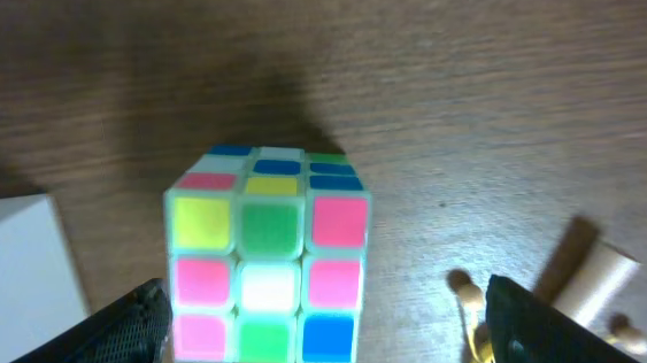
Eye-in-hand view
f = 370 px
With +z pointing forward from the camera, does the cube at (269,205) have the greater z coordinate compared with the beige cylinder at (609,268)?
No
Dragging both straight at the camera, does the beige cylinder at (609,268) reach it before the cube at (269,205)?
No
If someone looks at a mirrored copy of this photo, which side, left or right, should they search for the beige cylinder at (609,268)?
Left
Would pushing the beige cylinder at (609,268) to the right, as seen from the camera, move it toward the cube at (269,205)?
No
